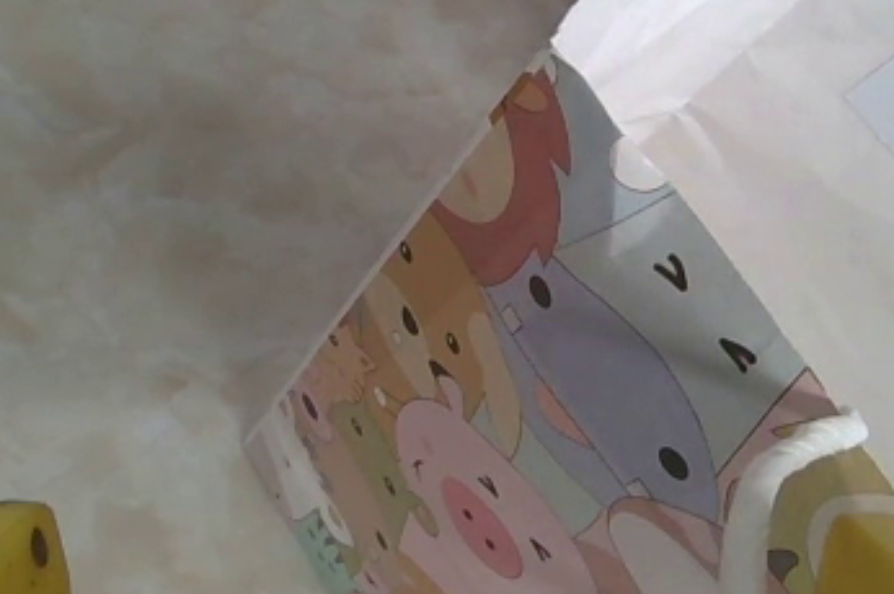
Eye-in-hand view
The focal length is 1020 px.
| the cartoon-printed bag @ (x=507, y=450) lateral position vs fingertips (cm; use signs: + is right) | +1.3 |
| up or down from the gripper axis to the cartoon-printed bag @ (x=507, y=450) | down |
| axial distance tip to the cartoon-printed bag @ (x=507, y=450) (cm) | 9.6 |
